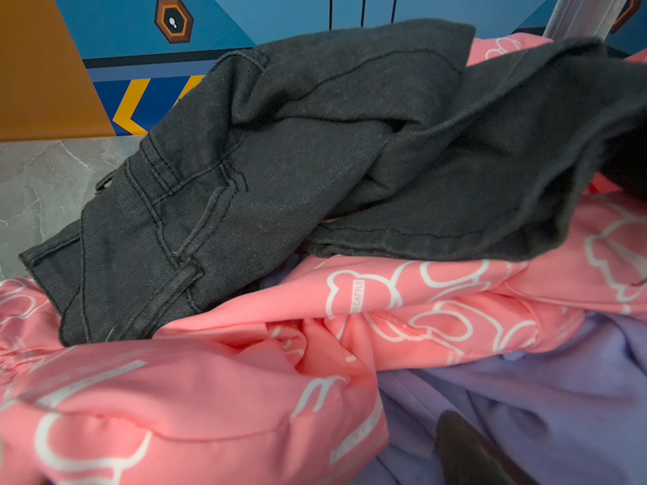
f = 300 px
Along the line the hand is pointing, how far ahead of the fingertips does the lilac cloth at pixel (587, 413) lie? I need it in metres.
0.012
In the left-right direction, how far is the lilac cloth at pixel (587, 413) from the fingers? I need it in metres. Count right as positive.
0.113
